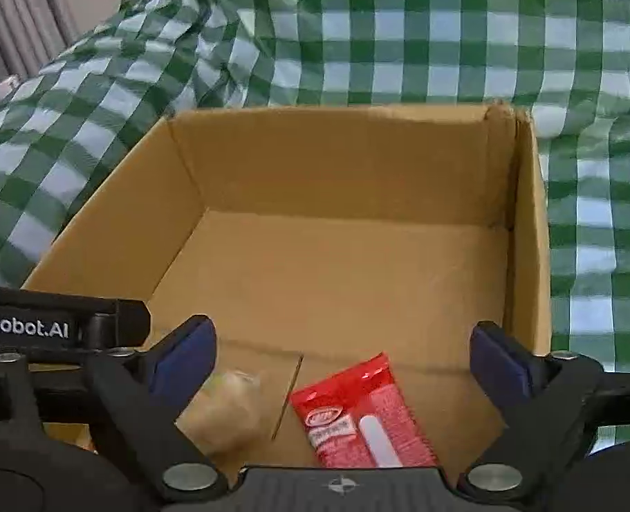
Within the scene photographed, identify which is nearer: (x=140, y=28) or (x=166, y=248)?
(x=166, y=248)

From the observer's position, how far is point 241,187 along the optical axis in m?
0.429

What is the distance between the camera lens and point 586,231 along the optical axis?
382 millimetres

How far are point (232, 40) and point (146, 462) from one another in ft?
1.809

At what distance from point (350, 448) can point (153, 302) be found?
0.201 m

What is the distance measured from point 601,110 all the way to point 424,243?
220 mm

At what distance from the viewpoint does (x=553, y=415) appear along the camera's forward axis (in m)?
0.072

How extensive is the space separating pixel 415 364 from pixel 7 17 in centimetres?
88.5

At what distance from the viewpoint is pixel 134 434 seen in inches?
2.74

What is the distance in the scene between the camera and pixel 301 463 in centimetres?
28.0

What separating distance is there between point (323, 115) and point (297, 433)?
0.707ft

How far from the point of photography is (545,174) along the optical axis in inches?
17.06

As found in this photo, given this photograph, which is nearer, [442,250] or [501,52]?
[442,250]

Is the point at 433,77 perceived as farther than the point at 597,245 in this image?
Yes

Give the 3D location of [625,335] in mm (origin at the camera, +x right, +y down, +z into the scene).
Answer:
(213, 60, 310)

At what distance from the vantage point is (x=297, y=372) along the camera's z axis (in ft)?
1.069

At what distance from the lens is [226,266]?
40.5 cm

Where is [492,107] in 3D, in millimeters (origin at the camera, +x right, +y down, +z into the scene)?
(114, -94, 309)

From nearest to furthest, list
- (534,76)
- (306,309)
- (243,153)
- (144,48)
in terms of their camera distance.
(306,309)
(243,153)
(534,76)
(144,48)

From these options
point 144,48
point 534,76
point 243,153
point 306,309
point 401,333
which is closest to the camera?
point 401,333

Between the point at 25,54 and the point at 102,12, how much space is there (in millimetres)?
176

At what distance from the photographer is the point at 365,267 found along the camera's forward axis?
378 mm

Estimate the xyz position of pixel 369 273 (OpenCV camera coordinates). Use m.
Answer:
(0.039, 0.013, 0.373)
